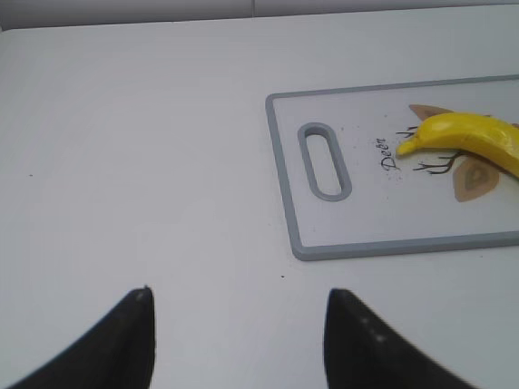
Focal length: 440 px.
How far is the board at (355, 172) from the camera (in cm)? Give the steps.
Physical span ~ 20.6 cm
Edges: (278, 178), (487, 162)
Apparent span = sqrt((487 - 278)**2 + (178 - 162)**2) = 210 px
Distance from the camera = focal length * physical span / apparent span = 440 * 20.6 / 210 = 43.2 cm
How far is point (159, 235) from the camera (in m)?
0.41
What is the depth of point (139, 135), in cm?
50.0
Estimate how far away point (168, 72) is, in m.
0.57
